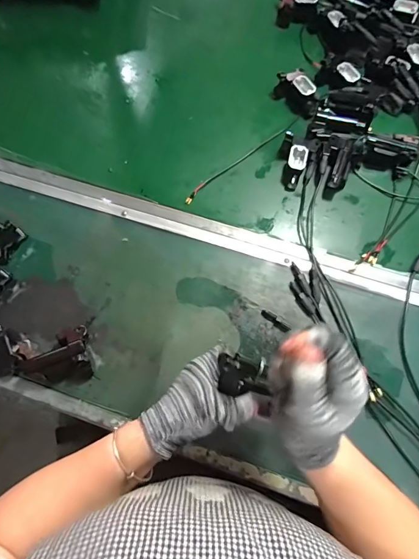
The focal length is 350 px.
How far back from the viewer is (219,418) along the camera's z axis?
0.340 m

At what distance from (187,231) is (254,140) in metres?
0.198

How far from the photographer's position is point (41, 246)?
54.0 centimetres

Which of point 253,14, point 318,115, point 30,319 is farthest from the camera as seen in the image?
point 253,14

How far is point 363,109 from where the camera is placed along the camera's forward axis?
0.561 meters

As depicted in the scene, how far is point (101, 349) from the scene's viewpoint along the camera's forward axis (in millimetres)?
493

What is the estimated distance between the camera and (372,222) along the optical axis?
0.540 meters

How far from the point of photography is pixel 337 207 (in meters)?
0.547

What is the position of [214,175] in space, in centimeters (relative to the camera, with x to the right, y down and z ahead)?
(0.9, -16.9, 57.0)

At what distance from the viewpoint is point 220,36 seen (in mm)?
656

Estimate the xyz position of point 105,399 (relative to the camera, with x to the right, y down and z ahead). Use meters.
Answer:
(-0.138, 0.160, 0.473)

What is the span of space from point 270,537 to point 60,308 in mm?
391

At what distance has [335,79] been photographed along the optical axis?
60.5 cm

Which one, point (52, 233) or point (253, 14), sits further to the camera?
point (253, 14)

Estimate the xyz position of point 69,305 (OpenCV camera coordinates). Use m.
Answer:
(-0.202, 0.037, 0.510)

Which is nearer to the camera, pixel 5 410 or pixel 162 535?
pixel 162 535

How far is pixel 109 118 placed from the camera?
63.6cm

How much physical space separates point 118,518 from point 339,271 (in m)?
0.404

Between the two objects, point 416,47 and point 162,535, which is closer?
point 162,535

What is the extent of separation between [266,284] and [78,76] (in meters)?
0.555

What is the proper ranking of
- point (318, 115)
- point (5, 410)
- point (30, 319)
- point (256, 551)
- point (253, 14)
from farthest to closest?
point (5, 410) → point (253, 14) → point (318, 115) → point (30, 319) → point (256, 551)

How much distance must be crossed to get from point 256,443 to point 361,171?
1.440 ft

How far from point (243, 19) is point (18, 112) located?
470 mm
